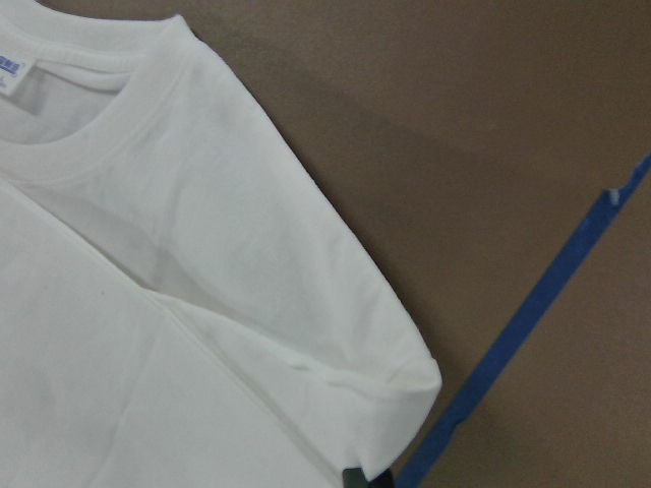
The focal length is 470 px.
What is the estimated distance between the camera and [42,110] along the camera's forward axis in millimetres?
249

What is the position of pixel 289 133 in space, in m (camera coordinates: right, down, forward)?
(-0.018, -0.052, 0.225)

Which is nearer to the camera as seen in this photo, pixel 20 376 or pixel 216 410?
pixel 216 410

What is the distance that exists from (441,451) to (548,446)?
0.151ft

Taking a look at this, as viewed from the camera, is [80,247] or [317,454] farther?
[80,247]

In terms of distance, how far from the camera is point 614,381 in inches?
7.88

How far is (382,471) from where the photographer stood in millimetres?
152

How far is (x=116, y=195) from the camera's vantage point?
0.793 ft

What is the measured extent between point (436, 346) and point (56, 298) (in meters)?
0.199

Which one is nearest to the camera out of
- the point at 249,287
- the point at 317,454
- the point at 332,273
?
the point at 317,454

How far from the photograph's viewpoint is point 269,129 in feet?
0.732

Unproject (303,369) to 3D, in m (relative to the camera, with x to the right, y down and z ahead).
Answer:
(-0.009, 0.051, 0.190)

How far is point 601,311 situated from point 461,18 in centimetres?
14.2

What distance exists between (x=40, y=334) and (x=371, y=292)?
7.39 inches

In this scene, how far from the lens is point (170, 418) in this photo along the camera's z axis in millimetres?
227

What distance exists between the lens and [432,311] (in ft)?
0.702

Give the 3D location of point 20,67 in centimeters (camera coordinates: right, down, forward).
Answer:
(-16.4, -9.4, 25.0)

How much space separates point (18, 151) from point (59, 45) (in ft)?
0.200

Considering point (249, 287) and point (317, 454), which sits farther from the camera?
point (249, 287)

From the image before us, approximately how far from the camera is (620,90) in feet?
0.649

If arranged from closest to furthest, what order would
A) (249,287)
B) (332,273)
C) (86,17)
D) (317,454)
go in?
(317,454) → (332,273) → (249,287) → (86,17)

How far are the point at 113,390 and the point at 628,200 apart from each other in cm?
25.9

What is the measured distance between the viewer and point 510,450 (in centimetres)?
20.9
